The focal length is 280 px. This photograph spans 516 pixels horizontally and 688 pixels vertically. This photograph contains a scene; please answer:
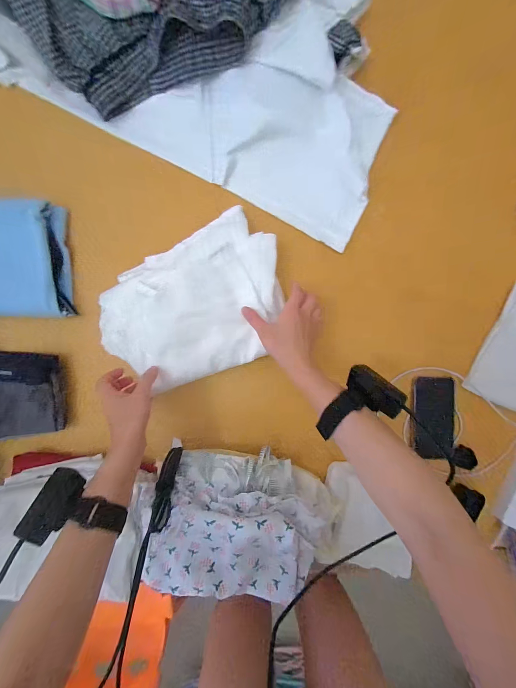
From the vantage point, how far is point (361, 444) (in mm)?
289

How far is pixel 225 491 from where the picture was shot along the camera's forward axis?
0.420 metres

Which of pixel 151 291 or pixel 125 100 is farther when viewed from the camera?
pixel 125 100

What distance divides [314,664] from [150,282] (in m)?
0.651

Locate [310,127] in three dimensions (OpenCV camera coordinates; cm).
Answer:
(8.6, -35.2, 45.1)

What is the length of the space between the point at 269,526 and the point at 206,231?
0.451 metres

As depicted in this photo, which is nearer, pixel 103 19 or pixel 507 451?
pixel 103 19

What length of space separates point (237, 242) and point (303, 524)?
0.440 meters

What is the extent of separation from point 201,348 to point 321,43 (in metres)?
0.496

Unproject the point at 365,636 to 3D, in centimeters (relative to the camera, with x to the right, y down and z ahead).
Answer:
(17.5, 47.9, 45.4)

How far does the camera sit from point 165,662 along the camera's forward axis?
28.58 inches

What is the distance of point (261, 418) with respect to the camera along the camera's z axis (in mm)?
525

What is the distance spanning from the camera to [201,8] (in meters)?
0.388

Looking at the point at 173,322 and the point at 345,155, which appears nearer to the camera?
the point at 173,322

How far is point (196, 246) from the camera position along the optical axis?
0.435m

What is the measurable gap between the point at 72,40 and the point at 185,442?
65.2 cm

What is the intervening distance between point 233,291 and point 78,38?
0.437 m

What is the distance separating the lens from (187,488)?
16.78 inches

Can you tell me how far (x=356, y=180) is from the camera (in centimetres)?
45.7

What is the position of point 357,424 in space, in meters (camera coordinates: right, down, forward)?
(0.107, 0.086, 0.298)

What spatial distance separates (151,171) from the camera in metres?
0.824
